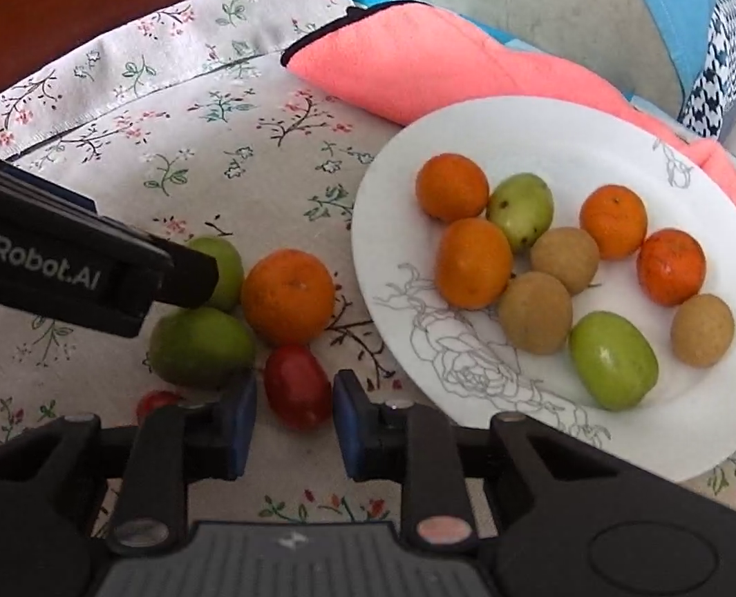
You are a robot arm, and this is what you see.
I'm checking: the white plate at (712, 417) further than 5 inches from the camera? Return a boolean.
Answer:
True
What's farther from the viewpoint: point (580, 174) or the red fruit at (298, 387)? Answer in a sentence.
Answer:
That's point (580, 174).
I'd like to know the distance between the white plate at (712, 417) and the red fruit at (298, 387). Give it in inches. Roughly is fine. Tell me briefly.
Answer:
Just about 6 inches.
What is the Euclidean distance between point (303, 384) and point (580, 174)? Give it in inches. Roughly is fine. Tell me briefly.
Answer:
Straight line: 7 inches.
